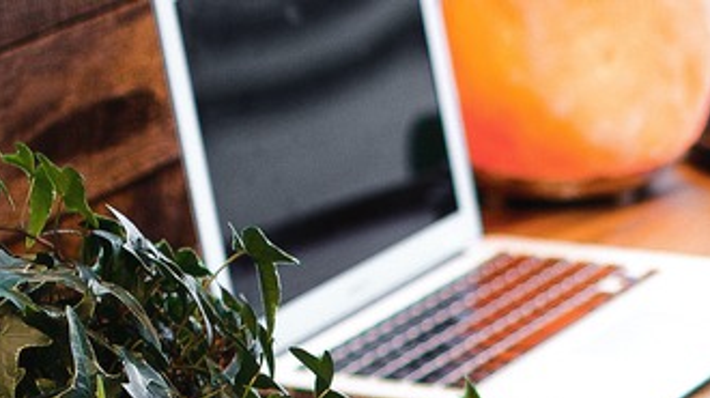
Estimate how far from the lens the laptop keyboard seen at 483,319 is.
186.3 centimetres
